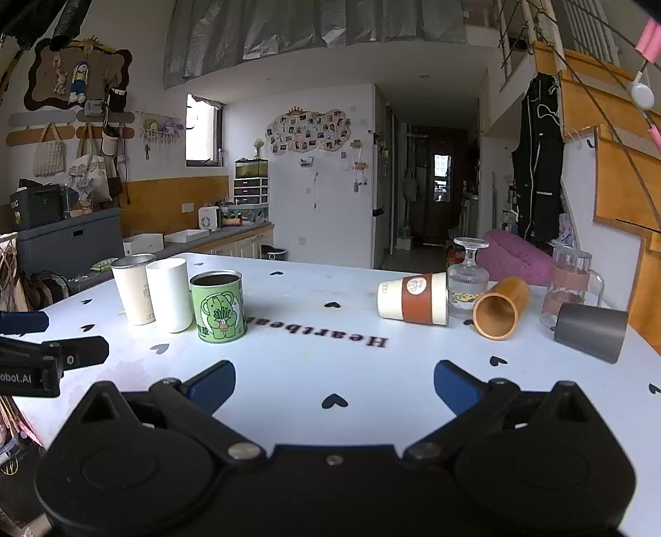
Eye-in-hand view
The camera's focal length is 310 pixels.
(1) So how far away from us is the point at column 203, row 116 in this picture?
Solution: 2.6 m
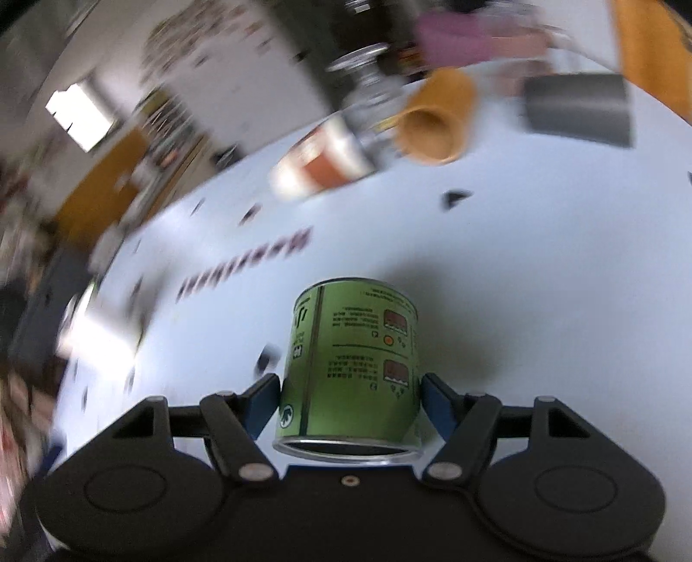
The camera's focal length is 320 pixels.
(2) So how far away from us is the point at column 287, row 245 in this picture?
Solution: 0.3 m
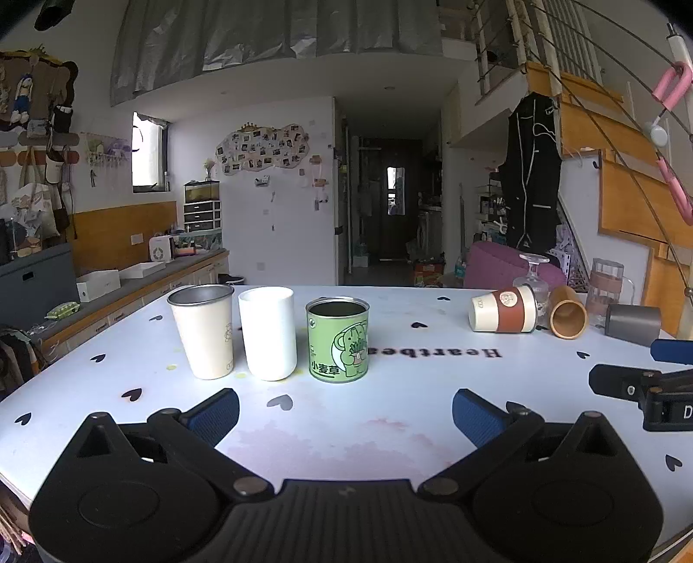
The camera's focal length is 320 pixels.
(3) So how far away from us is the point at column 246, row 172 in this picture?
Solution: 2.6 m
